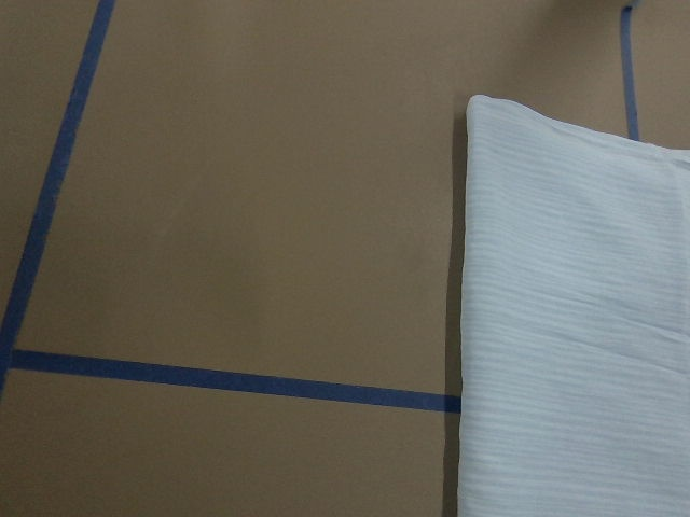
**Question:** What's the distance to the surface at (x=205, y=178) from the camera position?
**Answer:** The depth is 12.2in.

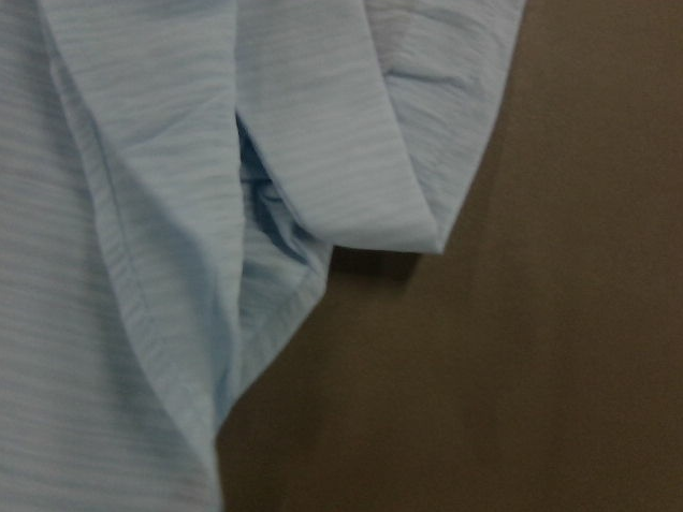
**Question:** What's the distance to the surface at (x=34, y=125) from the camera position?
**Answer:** The depth is 6.2in.

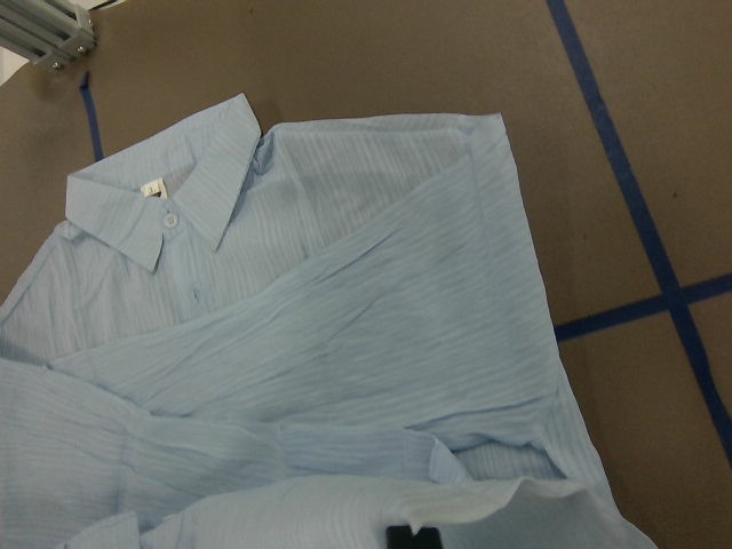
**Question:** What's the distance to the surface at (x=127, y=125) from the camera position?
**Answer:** The depth is 18.9in.

